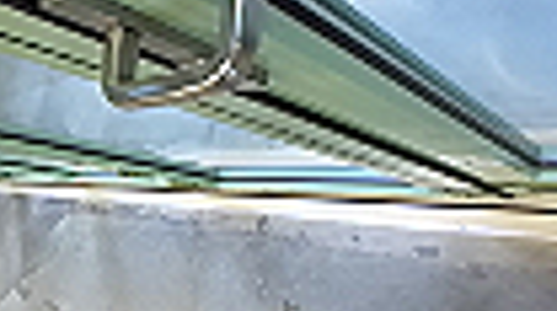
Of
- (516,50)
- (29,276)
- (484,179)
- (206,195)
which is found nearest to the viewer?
(484,179)

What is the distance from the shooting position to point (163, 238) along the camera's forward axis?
1.90 meters

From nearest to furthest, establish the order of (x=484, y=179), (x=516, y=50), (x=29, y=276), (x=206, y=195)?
(x=484, y=179)
(x=516, y=50)
(x=206, y=195)
(x=29, y=276)

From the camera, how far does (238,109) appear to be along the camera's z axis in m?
0.51

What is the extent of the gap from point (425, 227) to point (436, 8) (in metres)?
0.62

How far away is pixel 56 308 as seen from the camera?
225.9 cm

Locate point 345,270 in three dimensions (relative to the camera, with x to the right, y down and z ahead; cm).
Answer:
(19.1, 33.5, 140.7)

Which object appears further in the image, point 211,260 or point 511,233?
point 211,260

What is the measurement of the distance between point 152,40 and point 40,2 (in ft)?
0.24

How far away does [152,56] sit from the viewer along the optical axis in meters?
0.37

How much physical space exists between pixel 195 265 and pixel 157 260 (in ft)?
0.73

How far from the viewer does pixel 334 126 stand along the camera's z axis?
581mm

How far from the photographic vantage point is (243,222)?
167.3cm

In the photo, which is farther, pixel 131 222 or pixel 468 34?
pixel 131 222

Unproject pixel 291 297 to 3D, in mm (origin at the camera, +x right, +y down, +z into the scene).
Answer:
(41, 442, 1488)

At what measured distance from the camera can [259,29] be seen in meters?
0.26

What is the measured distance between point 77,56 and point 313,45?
0.18 m

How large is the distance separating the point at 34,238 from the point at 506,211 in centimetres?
231.8

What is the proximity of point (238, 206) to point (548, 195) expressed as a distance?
93.8cm

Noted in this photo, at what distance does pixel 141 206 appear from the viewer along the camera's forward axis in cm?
202.8

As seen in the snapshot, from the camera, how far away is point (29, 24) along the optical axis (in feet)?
1.06

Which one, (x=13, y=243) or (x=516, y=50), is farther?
(x=13, y=243)

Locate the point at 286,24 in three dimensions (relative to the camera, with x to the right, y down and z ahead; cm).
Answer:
(0.5, -9.1, 34.6)
